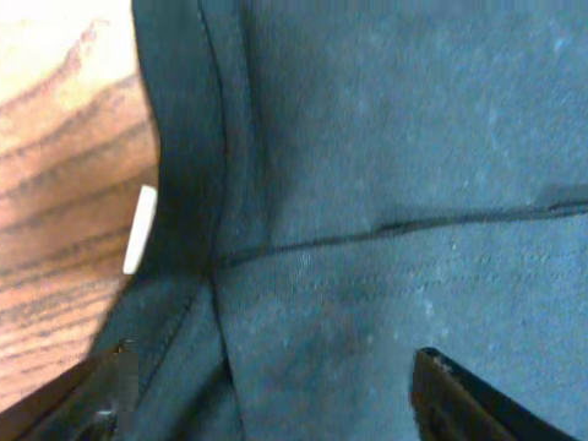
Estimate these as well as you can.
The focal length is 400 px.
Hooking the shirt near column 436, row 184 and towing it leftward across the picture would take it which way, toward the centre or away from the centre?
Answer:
toward the centre
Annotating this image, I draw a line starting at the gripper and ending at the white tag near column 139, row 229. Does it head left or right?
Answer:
left
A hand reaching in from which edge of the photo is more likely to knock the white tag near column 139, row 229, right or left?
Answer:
left
